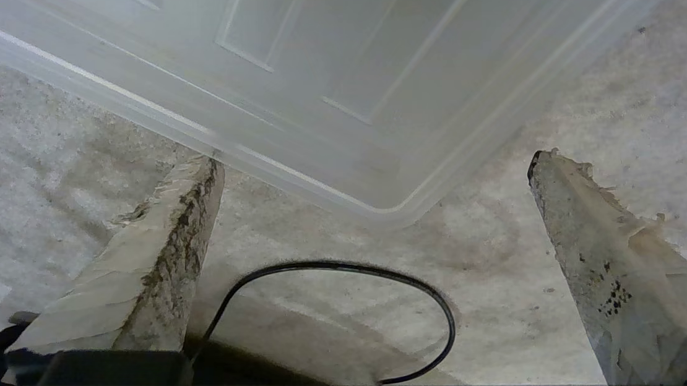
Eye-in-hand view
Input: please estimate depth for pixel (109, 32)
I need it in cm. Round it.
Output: Pixel (109, 32) sits about 19 centimetres away.
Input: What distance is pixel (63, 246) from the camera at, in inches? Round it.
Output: Its depth is about 13 inches.
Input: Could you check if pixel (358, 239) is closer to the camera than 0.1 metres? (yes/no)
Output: No
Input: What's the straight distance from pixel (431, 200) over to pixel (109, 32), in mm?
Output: Around 199 millimetres.
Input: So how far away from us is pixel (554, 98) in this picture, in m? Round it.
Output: It's roughly 0.19 metres from the lens.
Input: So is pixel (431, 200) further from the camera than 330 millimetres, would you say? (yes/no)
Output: No
